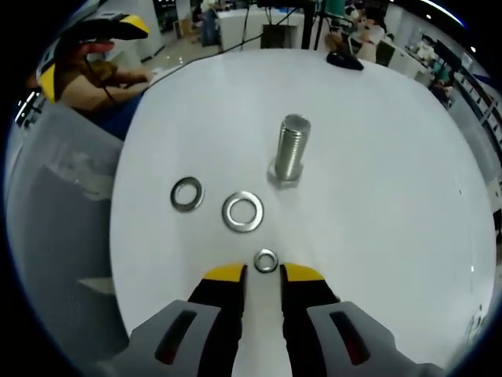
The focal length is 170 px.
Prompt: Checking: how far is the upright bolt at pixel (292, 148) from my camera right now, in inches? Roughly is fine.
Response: About 4 in

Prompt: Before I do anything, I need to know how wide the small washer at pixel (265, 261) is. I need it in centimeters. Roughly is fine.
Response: About 2 cm

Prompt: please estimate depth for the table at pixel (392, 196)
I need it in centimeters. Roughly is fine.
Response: About 14 cm

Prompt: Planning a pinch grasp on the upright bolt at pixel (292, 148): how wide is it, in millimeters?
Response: About 18 mm

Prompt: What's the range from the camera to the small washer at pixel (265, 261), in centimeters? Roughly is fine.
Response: About 12 cm

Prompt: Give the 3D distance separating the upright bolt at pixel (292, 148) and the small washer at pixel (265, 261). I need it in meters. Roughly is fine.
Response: About 0.09 m

